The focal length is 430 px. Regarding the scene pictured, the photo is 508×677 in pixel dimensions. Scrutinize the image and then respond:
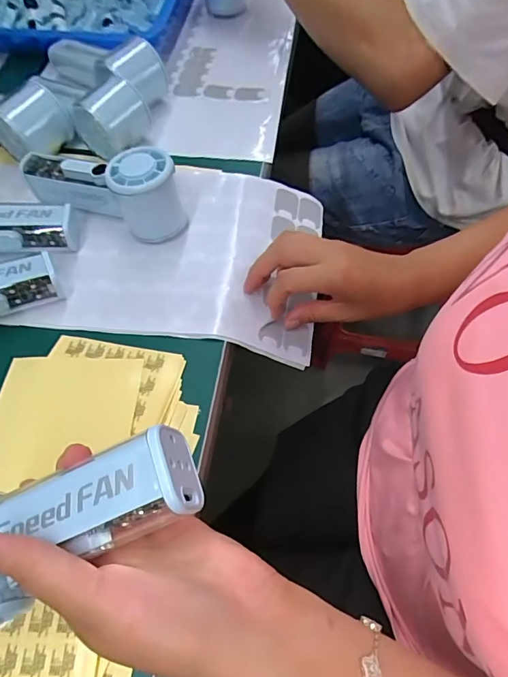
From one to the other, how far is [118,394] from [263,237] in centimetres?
20.3

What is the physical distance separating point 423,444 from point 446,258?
0.184 m

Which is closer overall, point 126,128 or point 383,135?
point 126,128

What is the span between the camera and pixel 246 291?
38.8 centimetres

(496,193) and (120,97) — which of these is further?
(496,193)

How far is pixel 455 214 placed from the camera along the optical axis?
27.66 inches

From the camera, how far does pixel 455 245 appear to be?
0.377 m

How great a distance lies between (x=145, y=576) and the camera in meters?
0.165

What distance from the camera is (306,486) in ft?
1.605

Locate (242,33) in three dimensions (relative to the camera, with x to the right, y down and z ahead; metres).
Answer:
(-0.014, -0.391, 0.634)

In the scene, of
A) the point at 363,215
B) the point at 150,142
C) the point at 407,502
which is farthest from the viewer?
the point at 363,215

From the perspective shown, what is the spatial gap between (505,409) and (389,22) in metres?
0.418

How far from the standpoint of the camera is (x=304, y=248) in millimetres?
366

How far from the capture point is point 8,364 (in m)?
0.358

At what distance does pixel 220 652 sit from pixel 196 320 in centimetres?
26.2

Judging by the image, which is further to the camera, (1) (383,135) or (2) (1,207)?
(1) (383,135)

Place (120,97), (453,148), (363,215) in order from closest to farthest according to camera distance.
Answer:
(120,97) < (453,148) < (363,215)

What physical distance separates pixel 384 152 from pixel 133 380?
58.1cm

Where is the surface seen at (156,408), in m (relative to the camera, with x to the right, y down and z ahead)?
(-0.073, 0.056, 0.326)

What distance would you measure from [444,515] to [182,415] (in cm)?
19.4

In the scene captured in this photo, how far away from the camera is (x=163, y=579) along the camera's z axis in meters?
0.165

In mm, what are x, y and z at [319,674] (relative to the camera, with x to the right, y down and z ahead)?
(25, 131, 150)

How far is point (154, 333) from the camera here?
1.206 feet
